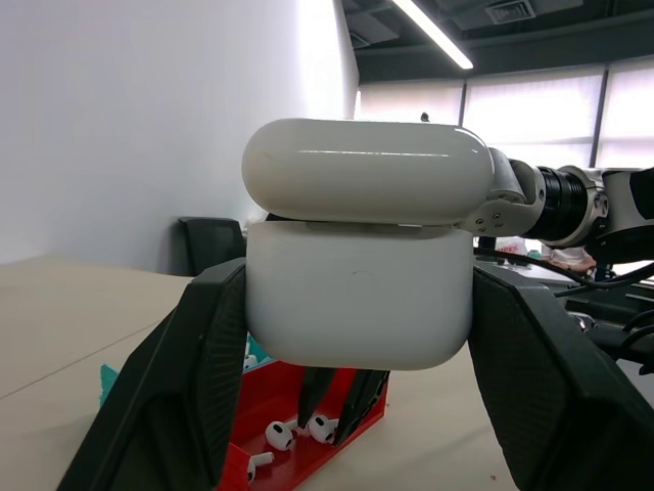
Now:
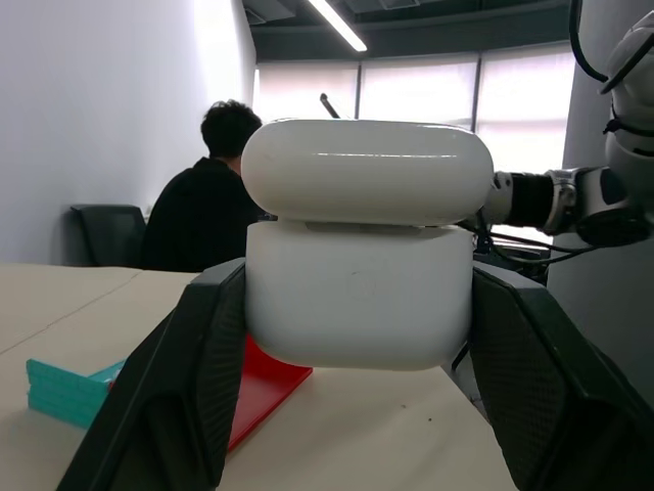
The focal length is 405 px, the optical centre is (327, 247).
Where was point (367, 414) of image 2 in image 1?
[440, 477]
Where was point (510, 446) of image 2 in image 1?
on the gripper
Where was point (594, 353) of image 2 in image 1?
on the gripper
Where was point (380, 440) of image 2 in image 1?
out of view
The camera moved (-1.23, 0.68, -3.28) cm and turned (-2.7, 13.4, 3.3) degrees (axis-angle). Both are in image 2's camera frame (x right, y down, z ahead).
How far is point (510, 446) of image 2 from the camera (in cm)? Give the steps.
In image 1: it moves with the camera, so can't triangulate
Depth by eye ≈ 7.2 cm
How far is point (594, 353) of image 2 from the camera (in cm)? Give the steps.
In image 1: it moves with the camera, so can't triangulate
Depth by eye ≈ 6.1 cm
